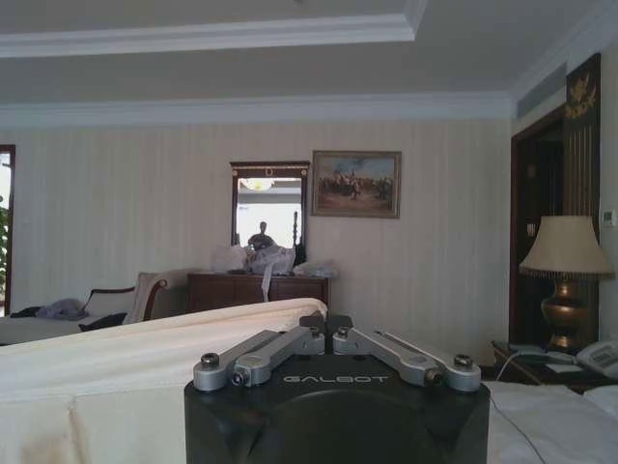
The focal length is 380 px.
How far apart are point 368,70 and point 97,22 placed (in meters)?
1.974

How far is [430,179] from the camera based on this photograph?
11.298 feet

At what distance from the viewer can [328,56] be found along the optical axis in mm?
2767

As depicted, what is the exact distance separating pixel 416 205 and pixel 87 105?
339.8 cm

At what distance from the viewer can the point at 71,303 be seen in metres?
3.637

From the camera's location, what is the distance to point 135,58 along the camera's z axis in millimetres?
2819

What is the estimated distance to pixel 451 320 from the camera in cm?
339.6

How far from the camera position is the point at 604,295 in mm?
2077

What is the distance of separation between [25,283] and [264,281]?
2716 mm

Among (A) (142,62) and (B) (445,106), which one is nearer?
(A) (142,62)

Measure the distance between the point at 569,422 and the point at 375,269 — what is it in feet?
7.916

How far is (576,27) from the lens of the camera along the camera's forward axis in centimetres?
231.8

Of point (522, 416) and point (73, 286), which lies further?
point (73, 286)

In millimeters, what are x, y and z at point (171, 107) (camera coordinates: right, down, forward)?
(-1326, -1261, 3753)

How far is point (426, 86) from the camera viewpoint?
326.9cm

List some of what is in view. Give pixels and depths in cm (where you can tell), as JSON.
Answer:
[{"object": "lamp", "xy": [567, 266], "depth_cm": 191.4}, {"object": "clothes", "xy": [145, 363]}]

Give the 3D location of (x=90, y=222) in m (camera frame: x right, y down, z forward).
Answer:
(-2.187, -0.117, 3.838)

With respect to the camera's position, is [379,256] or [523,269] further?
[379,256]
